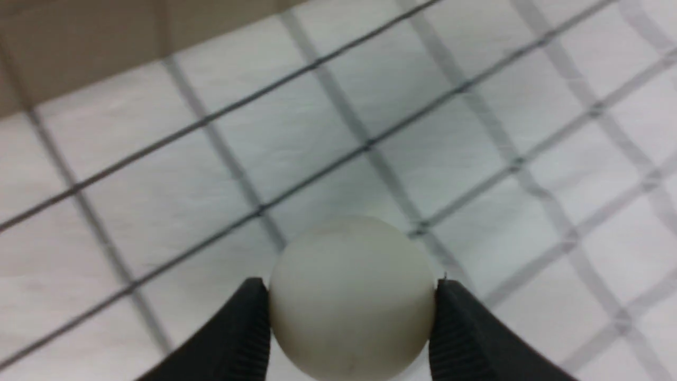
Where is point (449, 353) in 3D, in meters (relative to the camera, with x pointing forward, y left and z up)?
(0.102, -0.023, -0.033)

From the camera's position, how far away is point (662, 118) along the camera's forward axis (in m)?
0.225

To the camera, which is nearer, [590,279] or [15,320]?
[15,320]

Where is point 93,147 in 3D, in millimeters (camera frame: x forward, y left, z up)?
(171, 88, 18)

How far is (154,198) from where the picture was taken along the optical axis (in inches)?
6.74

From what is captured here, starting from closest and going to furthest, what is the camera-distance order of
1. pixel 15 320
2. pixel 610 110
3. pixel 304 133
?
1. pixel 15 320
2. pixel 304 133
3. pixel 610 110

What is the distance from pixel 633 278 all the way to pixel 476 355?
153 millimetres

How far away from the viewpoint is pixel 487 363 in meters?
0.080

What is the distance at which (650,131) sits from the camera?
0.222m

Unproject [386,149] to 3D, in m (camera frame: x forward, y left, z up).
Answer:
(0.194, -0.019, 0.019)

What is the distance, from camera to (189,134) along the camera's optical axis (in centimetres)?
18.0

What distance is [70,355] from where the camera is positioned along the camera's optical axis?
15.3cm

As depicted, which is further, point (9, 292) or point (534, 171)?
point (534, 171)

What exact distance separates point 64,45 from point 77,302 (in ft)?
0.303

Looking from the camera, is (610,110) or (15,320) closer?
(15,320)

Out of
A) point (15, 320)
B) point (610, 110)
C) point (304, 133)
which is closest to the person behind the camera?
point (15, 320)

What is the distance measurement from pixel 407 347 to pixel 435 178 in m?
0.099

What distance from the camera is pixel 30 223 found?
16.1 centimetres

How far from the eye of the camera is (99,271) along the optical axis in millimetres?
161

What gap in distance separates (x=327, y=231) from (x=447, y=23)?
141mm

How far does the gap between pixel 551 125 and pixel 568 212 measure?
4.0 centimetres

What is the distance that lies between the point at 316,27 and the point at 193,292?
11.8 centimetres

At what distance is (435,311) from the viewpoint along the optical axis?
11.4cm
